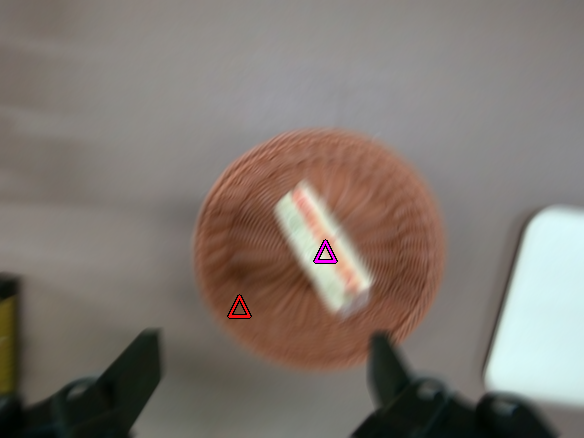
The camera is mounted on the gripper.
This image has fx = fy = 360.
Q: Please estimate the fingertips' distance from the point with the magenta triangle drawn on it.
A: Approximately 20.8cm.
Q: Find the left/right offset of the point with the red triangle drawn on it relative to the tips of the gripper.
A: Roughly 5.6cm to the left.
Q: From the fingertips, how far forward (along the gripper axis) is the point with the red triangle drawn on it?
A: Around 27.5cm to go.
